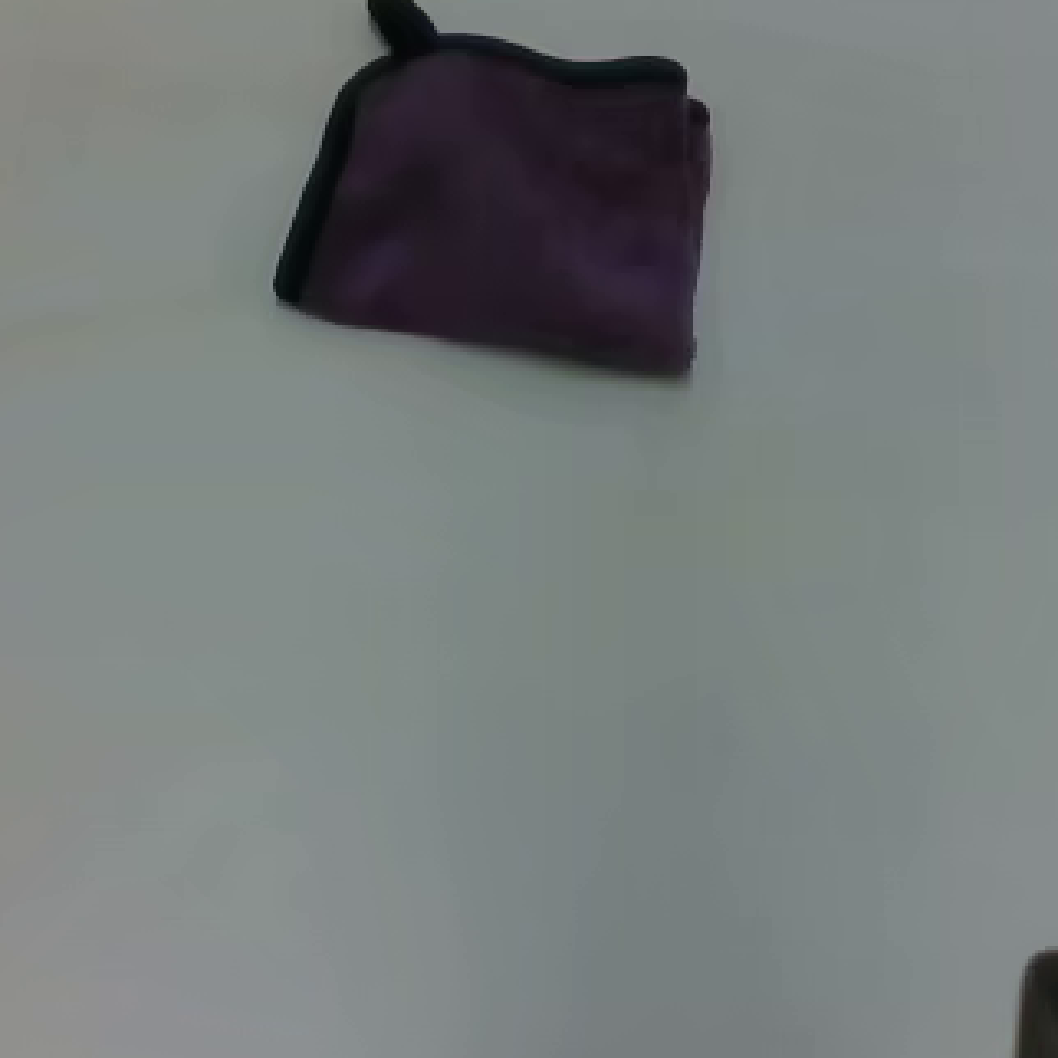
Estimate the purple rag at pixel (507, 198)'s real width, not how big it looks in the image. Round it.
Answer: 12 centimetres.
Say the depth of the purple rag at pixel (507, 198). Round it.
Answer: 59 centimetres.
